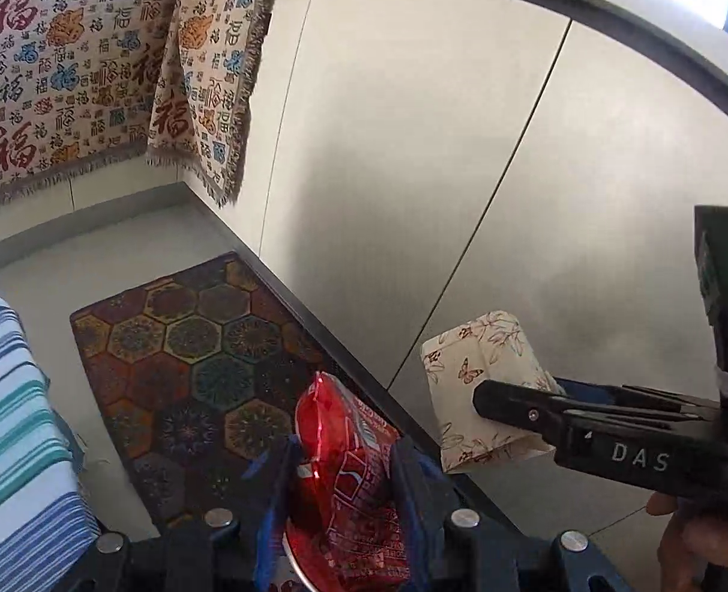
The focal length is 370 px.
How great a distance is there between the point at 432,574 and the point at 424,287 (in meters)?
0.47

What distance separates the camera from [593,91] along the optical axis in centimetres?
27.5

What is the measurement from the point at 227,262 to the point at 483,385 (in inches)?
34.35

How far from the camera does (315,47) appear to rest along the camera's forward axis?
498 mm

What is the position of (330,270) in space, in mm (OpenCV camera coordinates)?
(-57, -44, 645)

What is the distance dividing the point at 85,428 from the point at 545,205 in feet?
2.52

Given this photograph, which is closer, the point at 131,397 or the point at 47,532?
the point at 47,532

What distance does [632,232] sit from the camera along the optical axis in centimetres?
29.5

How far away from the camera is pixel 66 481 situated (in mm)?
97

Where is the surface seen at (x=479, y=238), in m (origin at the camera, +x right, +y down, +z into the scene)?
(0.138, -0.072, 0.428)

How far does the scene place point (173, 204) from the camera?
3.370ft

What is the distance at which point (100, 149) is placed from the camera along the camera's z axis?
0.72 metres

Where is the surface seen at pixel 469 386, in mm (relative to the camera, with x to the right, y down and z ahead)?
(56, 46, 187)

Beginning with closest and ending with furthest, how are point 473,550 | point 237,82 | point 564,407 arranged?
point 473,550 → point 564,407 → point 237,82

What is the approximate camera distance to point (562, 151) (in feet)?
1.06

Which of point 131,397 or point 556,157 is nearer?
point 556,157

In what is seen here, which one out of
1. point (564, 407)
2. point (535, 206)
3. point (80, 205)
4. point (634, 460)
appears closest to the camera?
point (634, 460)

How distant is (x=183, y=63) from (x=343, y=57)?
0.45 m

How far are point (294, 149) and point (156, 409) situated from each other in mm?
524

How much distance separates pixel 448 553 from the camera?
0.199 ft

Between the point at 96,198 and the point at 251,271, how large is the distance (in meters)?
0.51

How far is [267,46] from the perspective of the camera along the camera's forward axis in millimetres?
569

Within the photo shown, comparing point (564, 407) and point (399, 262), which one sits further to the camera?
point (399, 262)
